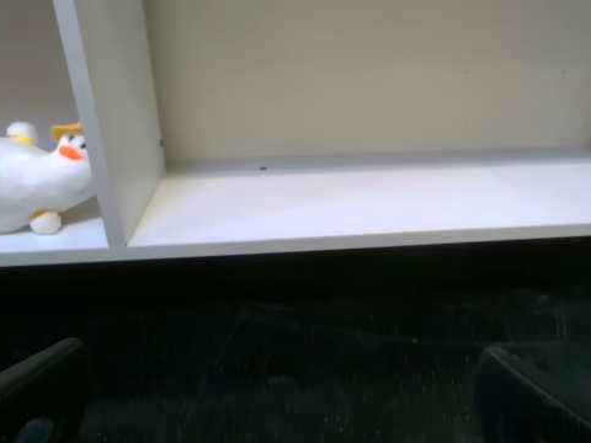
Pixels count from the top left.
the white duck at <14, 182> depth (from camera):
29.4 cm
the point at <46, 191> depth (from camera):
30.1 cm
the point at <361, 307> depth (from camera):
38.0 cm
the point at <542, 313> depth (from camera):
37.0 cm
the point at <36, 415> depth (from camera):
7.4 cm
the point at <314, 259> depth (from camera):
45.8 cm
